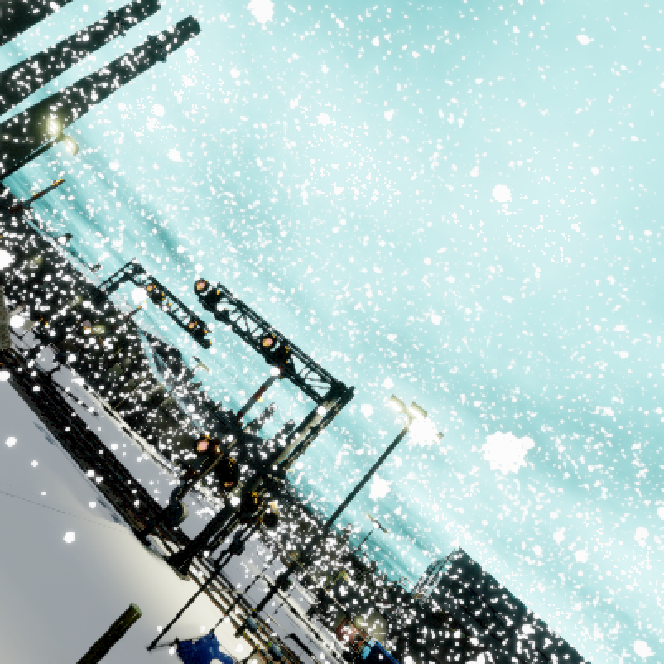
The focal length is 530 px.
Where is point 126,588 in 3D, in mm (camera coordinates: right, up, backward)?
(-4776, -5879, -12579)

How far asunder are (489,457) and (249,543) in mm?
75426

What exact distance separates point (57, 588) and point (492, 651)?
55339 mm

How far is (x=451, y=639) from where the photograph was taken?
51.4 metres

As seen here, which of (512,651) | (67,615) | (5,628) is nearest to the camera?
(5,628)

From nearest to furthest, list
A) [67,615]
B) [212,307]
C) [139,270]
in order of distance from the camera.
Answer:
[67,615] → [212,307] → [139,270]

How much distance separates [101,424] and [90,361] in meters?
21.3

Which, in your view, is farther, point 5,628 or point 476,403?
point 476,403

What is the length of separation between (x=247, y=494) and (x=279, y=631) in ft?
40.4

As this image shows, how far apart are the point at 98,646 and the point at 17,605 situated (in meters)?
1.48

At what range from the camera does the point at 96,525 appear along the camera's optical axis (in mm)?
14747

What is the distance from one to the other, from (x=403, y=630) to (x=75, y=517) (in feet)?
160

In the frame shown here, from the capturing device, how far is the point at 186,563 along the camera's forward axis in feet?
61.7

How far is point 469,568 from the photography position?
56944mm

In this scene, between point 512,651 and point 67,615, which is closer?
point 67,615

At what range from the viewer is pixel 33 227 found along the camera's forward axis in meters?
67.7

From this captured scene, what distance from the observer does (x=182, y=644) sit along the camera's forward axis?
41.0 ft

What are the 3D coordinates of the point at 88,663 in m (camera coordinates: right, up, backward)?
(-3.24, -4.35, -7.26)

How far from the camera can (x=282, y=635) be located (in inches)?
1083

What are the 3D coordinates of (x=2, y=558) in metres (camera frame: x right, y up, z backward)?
(-5.22, -3.55, -8.51)

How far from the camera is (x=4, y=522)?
381 inches

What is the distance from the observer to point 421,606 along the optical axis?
52629 mm

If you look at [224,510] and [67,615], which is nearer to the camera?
[67,615]
